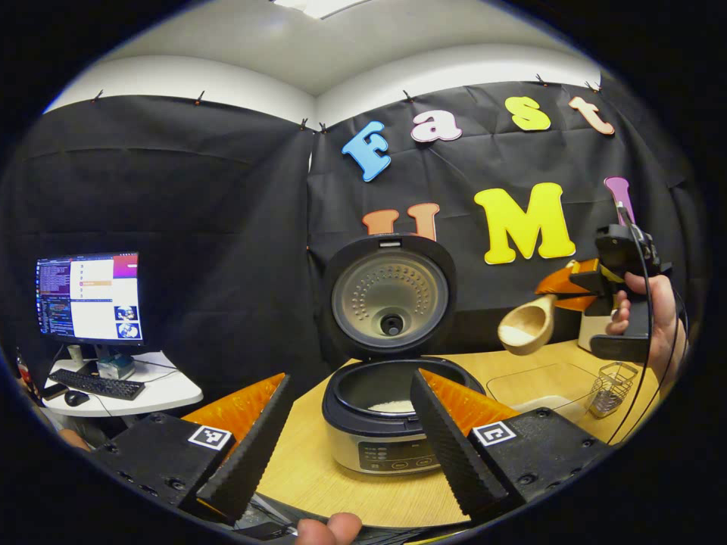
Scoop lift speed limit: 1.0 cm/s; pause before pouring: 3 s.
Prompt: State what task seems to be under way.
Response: Someone seems to be using hand-held grippers to scoop rice into a rice cooker.

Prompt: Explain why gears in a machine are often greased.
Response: Grease reduces friction and wear between the gear teeth.

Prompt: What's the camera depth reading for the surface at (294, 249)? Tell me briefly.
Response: About 1.020m.

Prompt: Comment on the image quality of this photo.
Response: The picture is fairly bright and clear, with strong fisheye distortion and dark corners.

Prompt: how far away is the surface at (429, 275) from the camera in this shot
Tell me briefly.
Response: Estimated at 0.362m.

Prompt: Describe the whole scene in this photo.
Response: A fisheye view shows an appliance with its lid up on a wooden table, with two dark and orange gripper jaws in the foreground. On the right, a hand holds another gripper that grips a wooden scoop, and on the left a monitor and keyboard sit on a white desk. Black cloth covers the walls, with large colourful letters on it.

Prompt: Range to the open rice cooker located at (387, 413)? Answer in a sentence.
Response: The open rice cooker located at (387, 413) sits about 0.226m away.

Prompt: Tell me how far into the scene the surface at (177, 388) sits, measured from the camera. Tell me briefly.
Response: Roughly 0.391m.

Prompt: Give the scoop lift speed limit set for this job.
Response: 1.0 cm/s

